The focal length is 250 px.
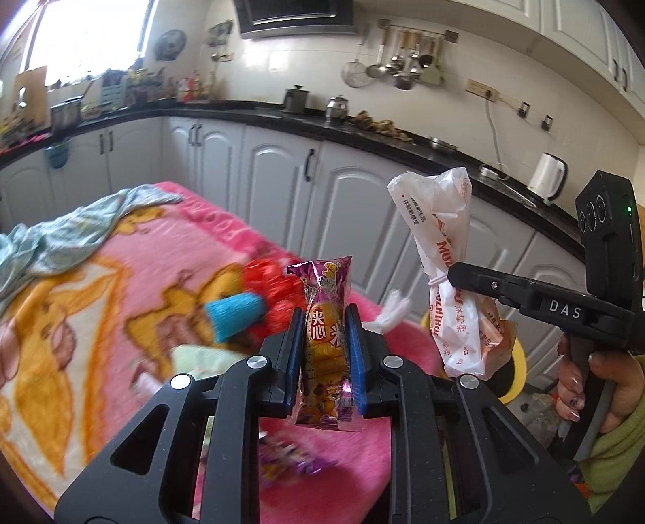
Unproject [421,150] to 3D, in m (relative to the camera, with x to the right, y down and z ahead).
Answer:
(0.367, -0.410, 0.808)

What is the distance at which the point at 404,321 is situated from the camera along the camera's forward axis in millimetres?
360

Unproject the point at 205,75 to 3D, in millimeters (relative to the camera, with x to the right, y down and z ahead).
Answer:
(-939, -1491, 1421)

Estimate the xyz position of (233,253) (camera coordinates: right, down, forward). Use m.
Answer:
(-0.152, -0.014, 0.406)

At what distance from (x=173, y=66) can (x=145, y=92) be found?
1.147 feet

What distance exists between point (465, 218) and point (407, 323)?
0.229 meters

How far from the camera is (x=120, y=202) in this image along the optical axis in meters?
0.439

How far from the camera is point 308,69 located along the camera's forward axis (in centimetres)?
118.6

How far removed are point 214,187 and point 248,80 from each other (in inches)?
36.65

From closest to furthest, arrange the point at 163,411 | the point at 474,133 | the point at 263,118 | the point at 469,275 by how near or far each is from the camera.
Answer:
the point at 163,411 → the point at 469,275 → the point at 263,118 → the point at 474,133

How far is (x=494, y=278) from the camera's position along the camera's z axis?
139 millimetres

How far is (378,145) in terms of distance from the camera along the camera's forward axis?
0.710 m

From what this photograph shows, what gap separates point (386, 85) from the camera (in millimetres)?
1049

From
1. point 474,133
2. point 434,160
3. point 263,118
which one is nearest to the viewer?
point 434,160

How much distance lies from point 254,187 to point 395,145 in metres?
0.649

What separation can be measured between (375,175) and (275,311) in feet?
2.189

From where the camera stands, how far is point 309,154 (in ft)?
2.798

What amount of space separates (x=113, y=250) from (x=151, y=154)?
1377 mm

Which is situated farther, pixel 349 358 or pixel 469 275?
pixel 469 275

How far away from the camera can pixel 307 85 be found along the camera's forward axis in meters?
1.243

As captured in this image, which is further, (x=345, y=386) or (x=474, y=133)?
(x=474, y=133)

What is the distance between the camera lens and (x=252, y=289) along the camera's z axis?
0.903 ft

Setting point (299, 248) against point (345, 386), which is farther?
point (299, 248)
